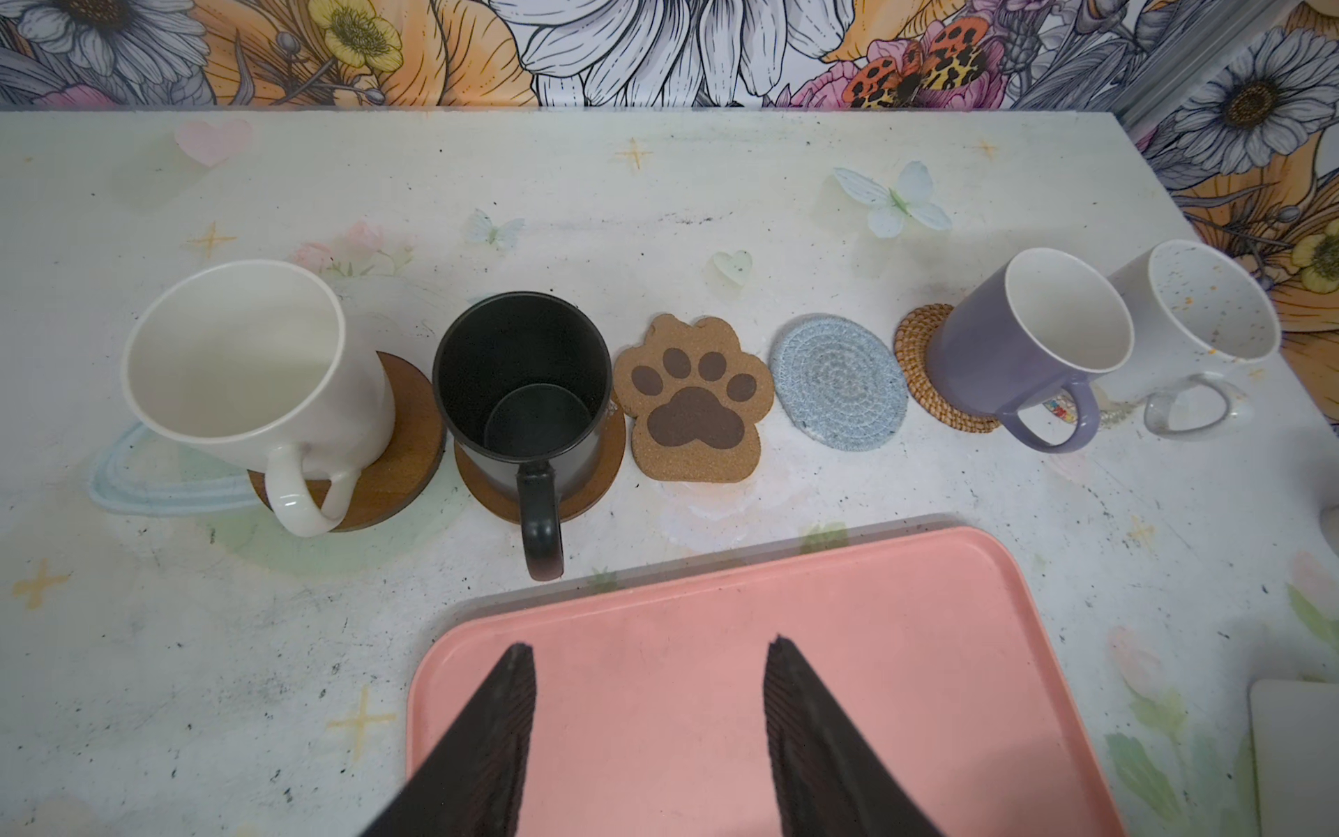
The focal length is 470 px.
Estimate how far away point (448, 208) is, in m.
0.373
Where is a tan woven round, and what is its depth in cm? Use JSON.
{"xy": [917, 363], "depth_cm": 37.3}
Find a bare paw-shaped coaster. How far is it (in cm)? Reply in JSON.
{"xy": [692, 397], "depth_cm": 33.3}
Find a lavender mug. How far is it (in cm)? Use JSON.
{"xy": [1028, 349], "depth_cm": 28.7}
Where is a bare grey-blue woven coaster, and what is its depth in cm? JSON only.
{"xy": [837, 380], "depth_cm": 35.5}
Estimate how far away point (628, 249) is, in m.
0.382
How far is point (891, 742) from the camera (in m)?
0.274
